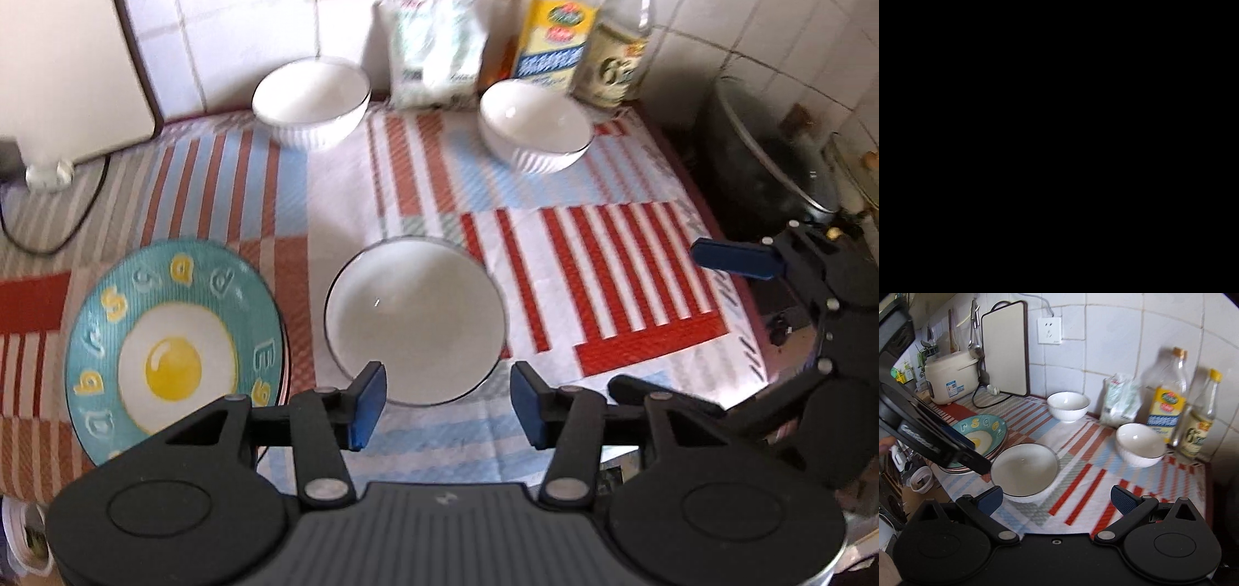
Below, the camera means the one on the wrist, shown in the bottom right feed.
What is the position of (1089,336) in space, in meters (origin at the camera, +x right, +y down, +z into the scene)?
(0.090, -0.304, 0.373)

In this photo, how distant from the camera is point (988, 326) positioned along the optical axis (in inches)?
19.93

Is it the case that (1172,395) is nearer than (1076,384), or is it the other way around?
(1172,395)

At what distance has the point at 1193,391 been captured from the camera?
28.8 centimetres

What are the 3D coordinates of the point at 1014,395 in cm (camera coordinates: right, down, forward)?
(-16.3, -21.2, 61.9)

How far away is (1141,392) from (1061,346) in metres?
0.268

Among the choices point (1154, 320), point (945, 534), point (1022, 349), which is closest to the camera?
point (945, 534)

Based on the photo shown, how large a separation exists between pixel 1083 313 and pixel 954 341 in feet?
2.674

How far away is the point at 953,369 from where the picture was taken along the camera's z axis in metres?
0.547

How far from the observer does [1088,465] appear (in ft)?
1.153

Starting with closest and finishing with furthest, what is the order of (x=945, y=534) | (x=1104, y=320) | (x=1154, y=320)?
(x=945, y=534) < (x=1154, y=320) < (x=1104, y=320)

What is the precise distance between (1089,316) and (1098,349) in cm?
9.8

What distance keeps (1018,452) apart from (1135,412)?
30.3 cm

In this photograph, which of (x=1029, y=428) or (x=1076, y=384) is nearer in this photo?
(x=1029, y=428)

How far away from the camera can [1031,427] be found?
458mm

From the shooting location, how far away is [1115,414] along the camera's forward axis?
414mm

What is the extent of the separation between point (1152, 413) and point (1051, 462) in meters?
0.260

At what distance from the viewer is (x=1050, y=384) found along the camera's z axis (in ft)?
1.823

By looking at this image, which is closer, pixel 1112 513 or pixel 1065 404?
pixel 1112 513

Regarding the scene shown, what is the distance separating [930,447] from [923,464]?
177.9cm

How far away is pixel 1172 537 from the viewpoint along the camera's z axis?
4.7cm

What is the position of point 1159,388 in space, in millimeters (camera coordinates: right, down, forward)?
(223, -132, 296)

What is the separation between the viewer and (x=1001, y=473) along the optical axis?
0.284m
